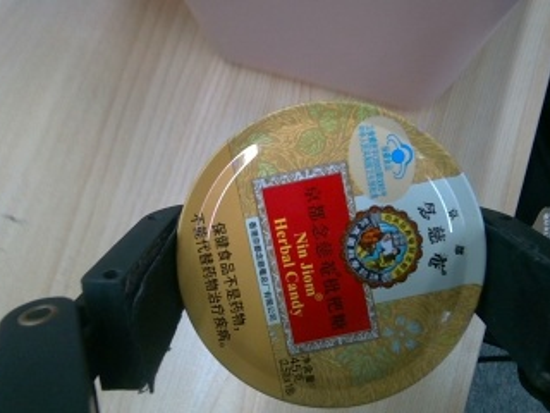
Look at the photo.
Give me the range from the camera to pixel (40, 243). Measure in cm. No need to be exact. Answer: 25
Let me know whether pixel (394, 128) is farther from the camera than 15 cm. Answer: no
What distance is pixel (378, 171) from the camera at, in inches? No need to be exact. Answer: 3
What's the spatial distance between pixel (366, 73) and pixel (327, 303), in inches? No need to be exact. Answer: 6
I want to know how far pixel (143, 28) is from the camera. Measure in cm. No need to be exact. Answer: 25
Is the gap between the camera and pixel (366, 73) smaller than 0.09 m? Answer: no
